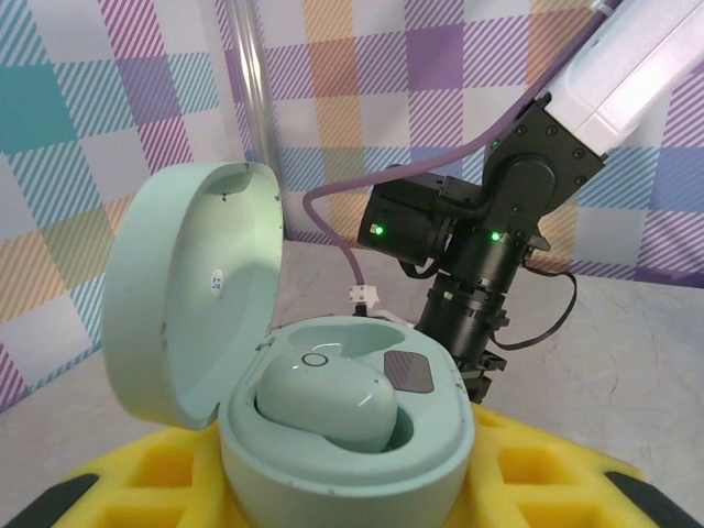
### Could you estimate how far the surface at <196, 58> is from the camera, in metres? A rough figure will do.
Around 0.70 m.

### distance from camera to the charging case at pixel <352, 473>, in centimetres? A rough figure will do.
Around 6 cm.

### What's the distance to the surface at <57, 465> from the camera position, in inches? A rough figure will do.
Around 16 in.

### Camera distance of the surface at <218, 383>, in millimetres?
Around 88 mm.

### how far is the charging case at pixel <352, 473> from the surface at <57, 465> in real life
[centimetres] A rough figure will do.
Around 46 cm.

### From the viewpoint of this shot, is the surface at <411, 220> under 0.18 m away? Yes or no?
No.

